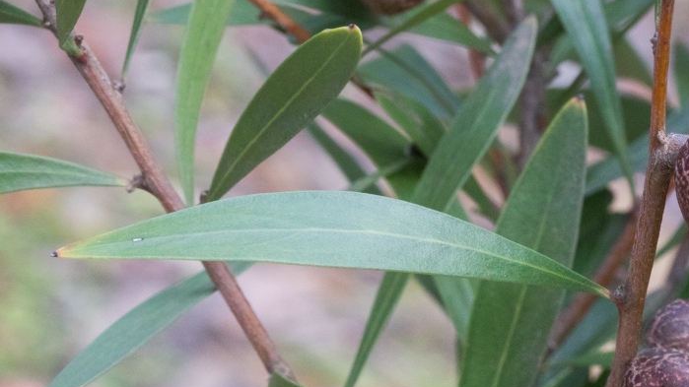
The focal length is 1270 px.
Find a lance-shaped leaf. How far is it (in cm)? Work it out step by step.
Location: (331, 240)
Edge pixels: (60, 248), (605, 292)
Apparent span = √((605 - 60)² + (292 - 248)²) = 547 px
Real span ≈ 6.1 cm
Distance from the camera = focal length · real span / apparent span = 1270 · 6.1 / 547 = 14.2 cm
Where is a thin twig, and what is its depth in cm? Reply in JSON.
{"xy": [139, 147], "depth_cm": 17.4}
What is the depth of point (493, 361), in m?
0.189
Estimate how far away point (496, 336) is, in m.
0.189
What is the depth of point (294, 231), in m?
0.141
